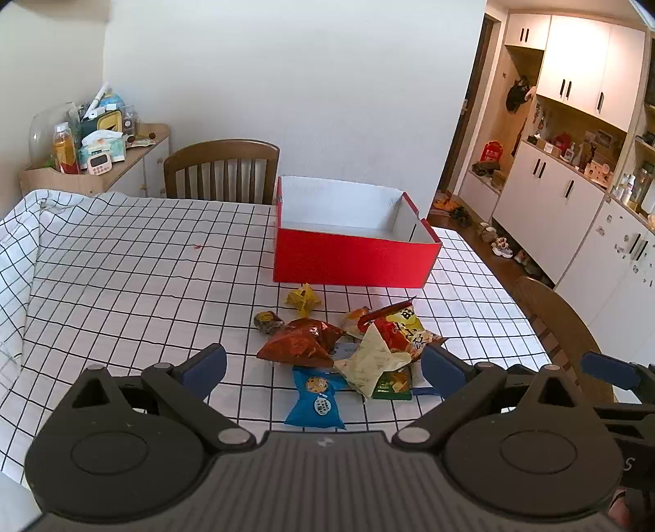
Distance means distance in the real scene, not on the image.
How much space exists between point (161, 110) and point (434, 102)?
3.941 ft

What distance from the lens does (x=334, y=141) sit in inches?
49.73

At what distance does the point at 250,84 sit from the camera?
1.052 m

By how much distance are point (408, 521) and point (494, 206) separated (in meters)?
3.010

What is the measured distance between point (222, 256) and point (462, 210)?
8.885ft

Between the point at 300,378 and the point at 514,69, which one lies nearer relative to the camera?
the point at 300,378

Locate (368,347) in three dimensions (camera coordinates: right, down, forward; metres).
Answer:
(0.053, 0.090, 0.357)

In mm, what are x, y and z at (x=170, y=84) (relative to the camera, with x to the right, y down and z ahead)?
(-639, -781, 983)

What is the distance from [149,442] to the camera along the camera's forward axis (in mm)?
51

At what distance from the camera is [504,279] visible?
6.898ft

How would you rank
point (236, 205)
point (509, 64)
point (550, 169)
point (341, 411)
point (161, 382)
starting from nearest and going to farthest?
point (161, 382) < point (341, 411) < point (236, 205) < point (550, 169) < point (509, 64)

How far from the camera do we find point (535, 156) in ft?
6.327

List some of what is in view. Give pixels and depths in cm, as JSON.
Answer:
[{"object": "blue cookie packet", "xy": [317, 398], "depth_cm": 31.9}, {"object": "side cabinet", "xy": [129, 181], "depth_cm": 80.4}, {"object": "red-brown bag", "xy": [303, 341], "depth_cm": 35.1}, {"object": "small dark sweet", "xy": [268, 321], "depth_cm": 41.1}, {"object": "wooden chair", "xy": [223, 170], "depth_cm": 109.5}, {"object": "cream packet", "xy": [371, 361], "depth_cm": 34.7}]

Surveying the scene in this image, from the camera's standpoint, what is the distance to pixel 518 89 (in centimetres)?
219.5

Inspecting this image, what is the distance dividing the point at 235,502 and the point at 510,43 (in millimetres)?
3403

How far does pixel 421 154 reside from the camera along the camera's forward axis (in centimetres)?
133.7

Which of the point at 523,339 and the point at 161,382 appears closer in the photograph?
the point at 161,382

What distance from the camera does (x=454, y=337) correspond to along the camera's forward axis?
1.573ft
